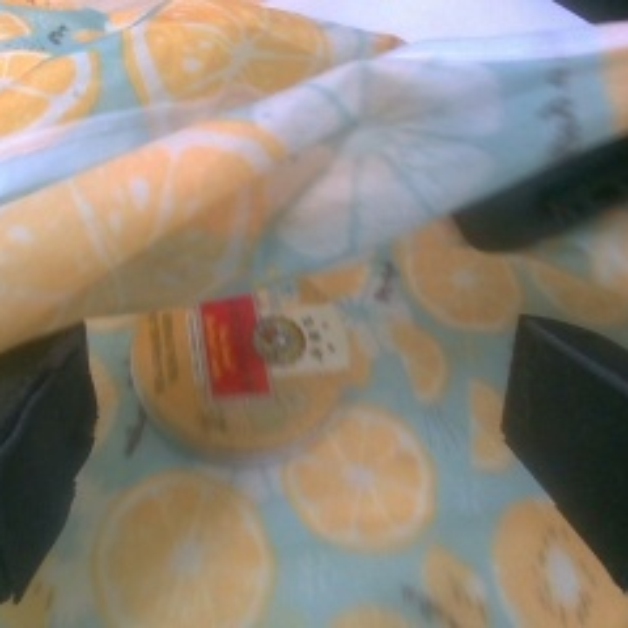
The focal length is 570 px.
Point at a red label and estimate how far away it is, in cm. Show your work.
Position in the image: (244, 380)
Opposite edges: (206, 351), (255, 344)
Span in the image = sqrt((255 - 206)^2 + (351 - 344)^2) = 49 px
Actual span: about 1.7 cm
Depth = focal length * actual span / span in the image = 570 * 1.7 / 49 = 19.8 cm
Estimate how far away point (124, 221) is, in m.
0.082
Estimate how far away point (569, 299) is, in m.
0.231
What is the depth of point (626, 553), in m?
0.071
